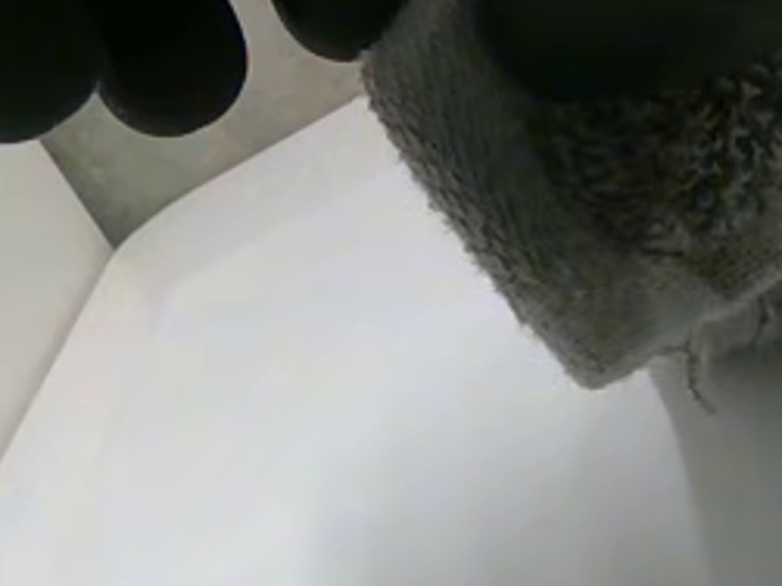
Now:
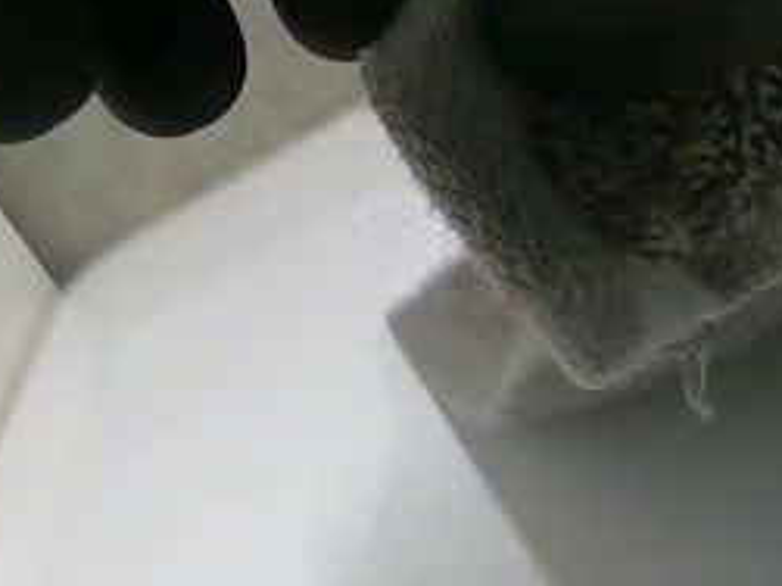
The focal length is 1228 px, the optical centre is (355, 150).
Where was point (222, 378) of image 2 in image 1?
[278, 333]
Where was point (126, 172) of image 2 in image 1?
hidden
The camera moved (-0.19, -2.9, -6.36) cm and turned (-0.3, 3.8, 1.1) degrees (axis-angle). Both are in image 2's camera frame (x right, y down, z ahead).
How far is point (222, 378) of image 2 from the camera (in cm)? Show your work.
In image 1: (278, 333)
Lens distortion: small
Without the rotation = (278, 333) rotated by (0.3, -3.8, -1.1) degrees = (199, 330)
Shift in y = 330 - 378 = -48 px
Pixels from centre = 330 - 150 = 180 px
Depth = (focal length · move down - pixels from centre · move ahead) / shift = (1228 · (-2.9) - 180 · (-6.36)) / (-48) = (-3561.2 - (-1144.8)) / (-48) = -2416.4 / (-48) = 50.3 cm
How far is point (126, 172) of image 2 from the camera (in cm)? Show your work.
In image 1: hidden, so can't triangulate
Depth ≈ 74.4 cm
